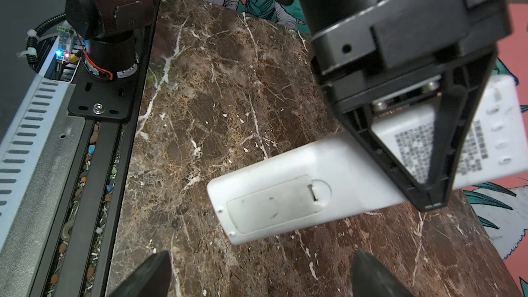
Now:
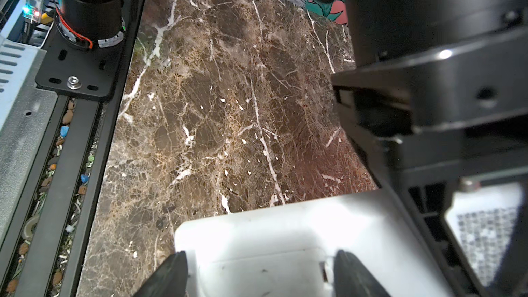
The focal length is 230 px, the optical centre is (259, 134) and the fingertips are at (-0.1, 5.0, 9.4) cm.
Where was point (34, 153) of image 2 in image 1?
[69, 168]
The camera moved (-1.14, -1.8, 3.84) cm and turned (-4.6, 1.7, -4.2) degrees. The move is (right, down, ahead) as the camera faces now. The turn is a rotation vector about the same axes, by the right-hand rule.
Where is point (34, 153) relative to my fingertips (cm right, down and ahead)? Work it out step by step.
Match in image 1: (69, 168)
Lens distortion: small
Corrected for the turn = (69, 168) rotated by (4.6, -1.7, 4.2) degrees = (57, 135)
Parallax in x = 57 − 34 = 23 px
Pixels from centre = 57 − 259 = -202 px
Depth = (focal length × move right − pixels from centre × move ahead) / parallax = (230 × (-1.14) − (-202) × 3.84) / 23 = (-262.2 − (-775.68)) / 23 = 513.48 / 23 = 22.3 cm
Right of the camera = (x − centre x) × depth / focal length = (34 − 259) × 22.3 / 230 = -21.8 cm
Down from the camera = (y − centre y) × depth / focal length = (153 − 134) × 22.3 / 230 = 1.8 cm
From the fingertips = (right, down, depth) − fingertips = (-21.8, 1.8, 22.3) − (-0.1, 5.0, 9.4) = (-21.7, -3.2, 12.9) cm
Would closing now pinch that exact spot? no
